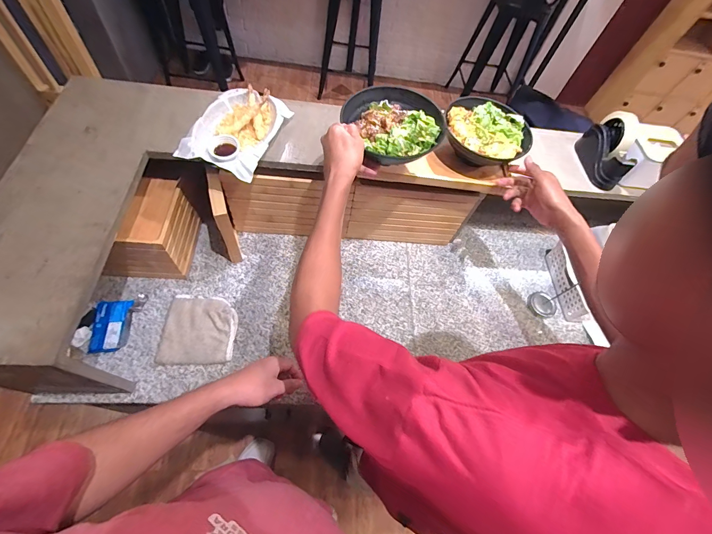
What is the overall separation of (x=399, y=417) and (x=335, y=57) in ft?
8.218

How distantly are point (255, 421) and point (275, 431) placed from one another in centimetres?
9.8

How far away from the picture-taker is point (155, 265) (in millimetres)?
740

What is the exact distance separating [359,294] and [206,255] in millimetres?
387

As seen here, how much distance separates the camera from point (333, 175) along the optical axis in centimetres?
49.4

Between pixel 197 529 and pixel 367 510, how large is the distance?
1.341 metres

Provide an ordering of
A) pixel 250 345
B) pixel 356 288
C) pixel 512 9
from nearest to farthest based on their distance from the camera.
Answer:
pixel 250 345, pixel 356 288, pixel 512 9

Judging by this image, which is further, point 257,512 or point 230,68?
point 230,68

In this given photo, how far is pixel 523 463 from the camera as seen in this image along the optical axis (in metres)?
0.224

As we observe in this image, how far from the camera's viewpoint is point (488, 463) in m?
0.228

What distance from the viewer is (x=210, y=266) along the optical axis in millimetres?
798

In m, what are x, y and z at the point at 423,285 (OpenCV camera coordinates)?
(0.173, 0.047, 0.842)

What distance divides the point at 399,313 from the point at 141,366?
56.5cm

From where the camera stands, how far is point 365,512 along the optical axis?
1309mm

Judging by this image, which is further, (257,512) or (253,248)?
(253,248)

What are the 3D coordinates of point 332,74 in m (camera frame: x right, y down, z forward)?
(-0.165, -1.373, 2.358)

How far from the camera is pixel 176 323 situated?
710 mm

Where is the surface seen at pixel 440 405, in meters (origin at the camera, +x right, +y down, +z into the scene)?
(0.068, 0.110, 0.264)

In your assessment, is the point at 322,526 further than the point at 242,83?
No

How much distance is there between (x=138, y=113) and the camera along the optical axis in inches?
26.74

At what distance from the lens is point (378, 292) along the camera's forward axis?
2.678ft

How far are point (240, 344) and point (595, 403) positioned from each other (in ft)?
2.092

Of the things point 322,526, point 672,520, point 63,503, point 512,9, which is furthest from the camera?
point 512,9
